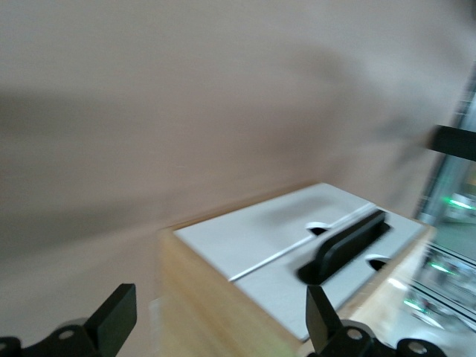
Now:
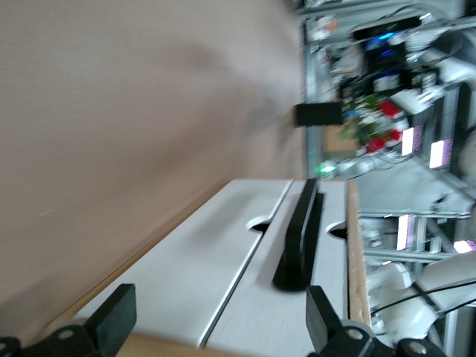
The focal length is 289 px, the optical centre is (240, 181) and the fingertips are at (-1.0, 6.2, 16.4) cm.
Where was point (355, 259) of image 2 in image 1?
[369, 287]
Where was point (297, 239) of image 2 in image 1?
[326, 249]
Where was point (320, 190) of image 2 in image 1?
[388, 223]
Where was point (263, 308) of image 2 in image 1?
[281, 282]
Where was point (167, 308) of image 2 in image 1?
[224, 251]
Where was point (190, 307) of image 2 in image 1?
[236, 258]
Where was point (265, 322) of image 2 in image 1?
[276, 290]
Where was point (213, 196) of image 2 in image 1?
[298, 190]
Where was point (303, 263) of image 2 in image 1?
[324, 269]
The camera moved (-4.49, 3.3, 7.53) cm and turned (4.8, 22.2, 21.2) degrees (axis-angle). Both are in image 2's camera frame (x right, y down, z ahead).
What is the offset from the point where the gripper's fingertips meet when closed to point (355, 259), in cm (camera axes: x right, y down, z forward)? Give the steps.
In image 1: (369, 287)
Lens distortion: small
Without the rotation = (369, 287) rotated by (-4.8, -22.2, -21.2) degrees = (284, 271)
Shift in x = 284 - 355 = -71 px
Pixels from centre = 284 - 240 = 44 px
Depth = (focal length · move right - pixels from centre · move ahead) / shift = (289 · (-4.49) - 44 · 7.53) / (-71) = (-1297.61 - 331.32) / (-71) = -1628.93 / (-71) = 22.9 cm
Right of the camera = (x - centre x) · depth / focal length = (355 - 240) · 22.9 / 289 = 9.1 cm
Down from the camera = (y - centre y) · depth / focal length = (259 - 181) · 22.9 / 289 = 6.2 cm
Offset = (right, down, depth) - fingertips = (9.1, 6.2, 22.9) - (-1.0, 6.2, 16.4) = (10.1, 0.0, 6.5) cm
If I closed now, would that point be between the fingertips? no
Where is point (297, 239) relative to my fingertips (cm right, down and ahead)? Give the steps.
In image 1: (326, 249)
Lens distortion: small
Without the rotation = (326, 249) rotated by (-4.8, -22.2, -21.2) degrees = (237, 256)
Shift in x = 237 - 297 = -60 px
Pixels from centre = 237 - 240 = -3 px
Depth = (focal length · move right - pixels from centre · move ahead) / shift = (289 · (-4.49) - (-3) · 7.53) / (-60) = (-1297.61 - (-22.59)) / (-60) = -1275.02 / (-60) = 21.3 cm
Right of the camera = (x - centre x) · depth / focal length = (297 - 240) · 21.3 / 289 = 4.2 cm
Down from the camera = (y - centre y) · depth / focal length = (239 - 181) · 21.3 / 289 = 4.3 cm
Offset = (right, down, depth) - fingertips = (4.2, 4.3, 21.3) - (-1.0, 6.2, 16.4) = (5.2, -1.9, 4.9) cm
If I closed now, would that point be between the fingertips? no
